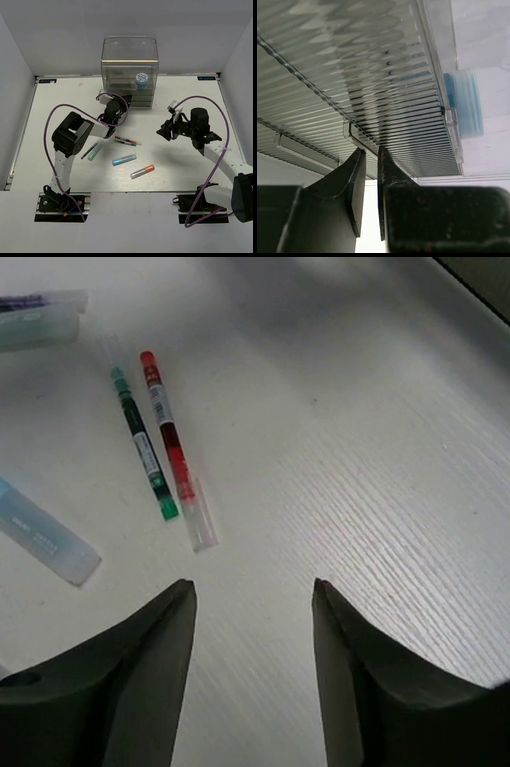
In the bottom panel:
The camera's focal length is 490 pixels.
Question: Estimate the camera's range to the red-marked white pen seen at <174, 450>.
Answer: 305 mm.

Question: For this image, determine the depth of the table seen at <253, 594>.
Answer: 275 mm.

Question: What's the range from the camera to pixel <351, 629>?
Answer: 103 mm.

